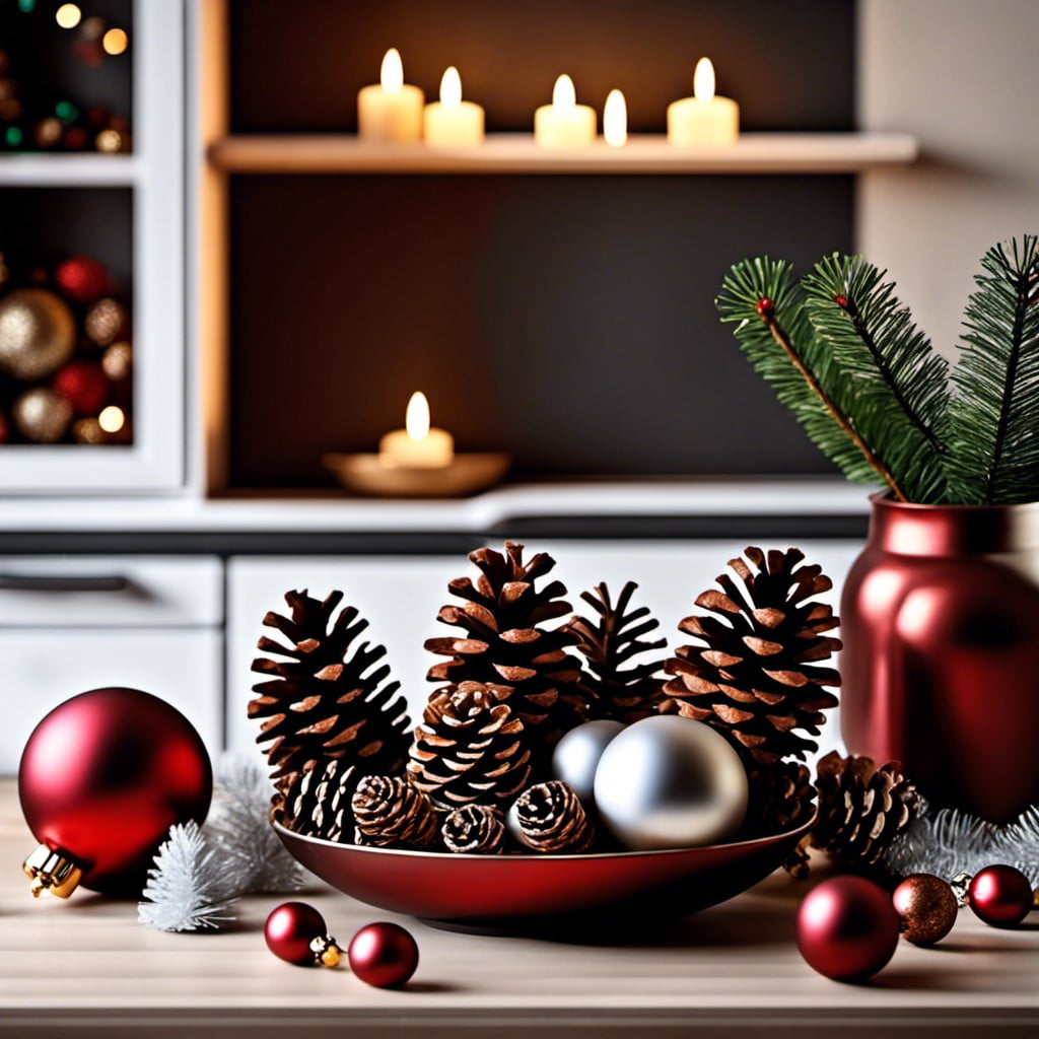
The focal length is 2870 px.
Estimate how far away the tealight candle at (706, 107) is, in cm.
352.3
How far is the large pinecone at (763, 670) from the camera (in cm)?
146.1
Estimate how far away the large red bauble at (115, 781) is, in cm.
149.6
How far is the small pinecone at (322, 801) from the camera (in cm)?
144.6
